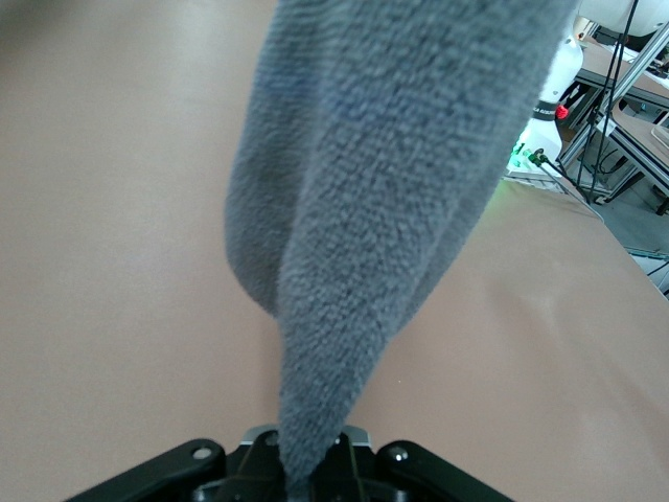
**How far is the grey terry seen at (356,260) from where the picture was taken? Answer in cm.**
9.7 centimetres

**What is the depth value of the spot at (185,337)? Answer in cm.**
38.0 centimetres

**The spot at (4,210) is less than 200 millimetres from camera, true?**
no

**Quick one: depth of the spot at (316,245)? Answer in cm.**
10.1 centimetres

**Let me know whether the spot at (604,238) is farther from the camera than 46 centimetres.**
yes

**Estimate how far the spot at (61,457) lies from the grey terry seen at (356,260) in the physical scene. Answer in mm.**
310 millimetres

